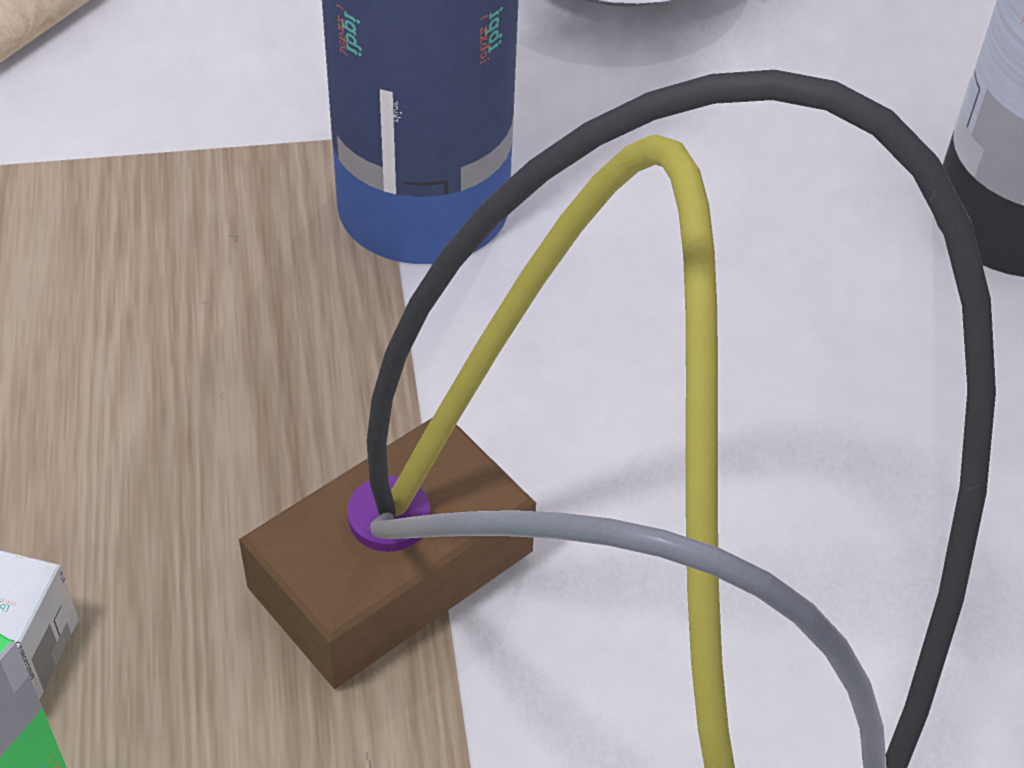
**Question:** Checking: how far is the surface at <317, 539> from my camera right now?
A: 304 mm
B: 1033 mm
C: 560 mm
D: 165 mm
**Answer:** C

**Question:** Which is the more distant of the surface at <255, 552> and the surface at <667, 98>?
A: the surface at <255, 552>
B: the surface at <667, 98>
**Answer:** A

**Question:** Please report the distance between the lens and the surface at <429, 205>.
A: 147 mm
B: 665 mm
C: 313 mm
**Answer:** B

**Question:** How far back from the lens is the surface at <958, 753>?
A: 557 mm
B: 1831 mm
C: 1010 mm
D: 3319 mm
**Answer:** A

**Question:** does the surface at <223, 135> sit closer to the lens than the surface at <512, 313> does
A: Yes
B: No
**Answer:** B

